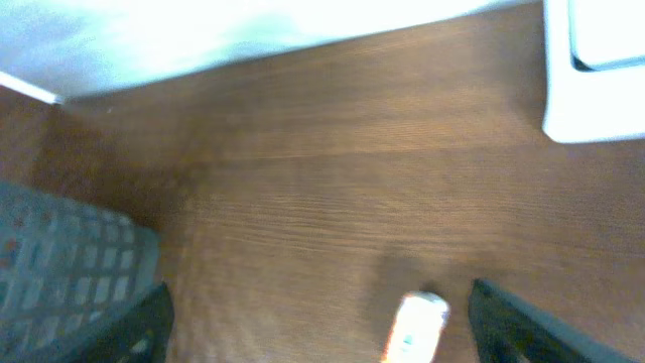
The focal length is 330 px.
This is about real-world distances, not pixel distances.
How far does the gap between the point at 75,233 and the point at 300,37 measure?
0.342m

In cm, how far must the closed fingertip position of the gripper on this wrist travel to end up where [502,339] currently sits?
4.8

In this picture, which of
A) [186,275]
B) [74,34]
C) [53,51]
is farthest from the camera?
[53,51]

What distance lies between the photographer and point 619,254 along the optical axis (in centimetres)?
23.6

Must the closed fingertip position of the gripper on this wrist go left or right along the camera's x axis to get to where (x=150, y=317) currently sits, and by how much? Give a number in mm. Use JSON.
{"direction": "left", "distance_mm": 43}

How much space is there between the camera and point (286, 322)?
13.22 inches

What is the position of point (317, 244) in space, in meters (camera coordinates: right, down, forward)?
(-0.006, 0.065, 0.343)

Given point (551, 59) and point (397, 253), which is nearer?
point (551, 59)

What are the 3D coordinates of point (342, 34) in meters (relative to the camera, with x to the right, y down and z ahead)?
(0.023, -0.180, 0.399)

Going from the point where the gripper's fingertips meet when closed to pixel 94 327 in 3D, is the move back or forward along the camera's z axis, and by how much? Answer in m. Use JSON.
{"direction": "back", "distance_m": 0.028}

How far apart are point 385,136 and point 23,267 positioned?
0.361 meters

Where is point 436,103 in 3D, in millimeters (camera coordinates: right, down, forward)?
(113, -78, 324)

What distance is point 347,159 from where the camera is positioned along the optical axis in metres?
0.352

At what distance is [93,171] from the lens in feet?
1.834

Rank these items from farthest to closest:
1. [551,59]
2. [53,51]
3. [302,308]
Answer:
[53,51], [302,308], [551,59]

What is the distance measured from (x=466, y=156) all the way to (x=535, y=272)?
0.362 ft

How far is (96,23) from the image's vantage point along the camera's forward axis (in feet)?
1.421

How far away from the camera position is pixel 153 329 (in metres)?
0.084

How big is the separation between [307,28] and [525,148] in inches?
11.05

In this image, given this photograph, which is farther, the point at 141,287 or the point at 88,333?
the point at 141,287

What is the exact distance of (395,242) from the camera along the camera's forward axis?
1.012 feet

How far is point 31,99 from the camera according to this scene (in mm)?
646

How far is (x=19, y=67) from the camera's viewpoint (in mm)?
561

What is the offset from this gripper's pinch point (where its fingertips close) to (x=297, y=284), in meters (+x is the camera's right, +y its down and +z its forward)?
(-0.026, 0.073, 0.245)

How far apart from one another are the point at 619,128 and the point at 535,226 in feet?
0.318

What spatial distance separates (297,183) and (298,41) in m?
0.191

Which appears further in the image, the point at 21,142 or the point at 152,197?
the point at 21,142
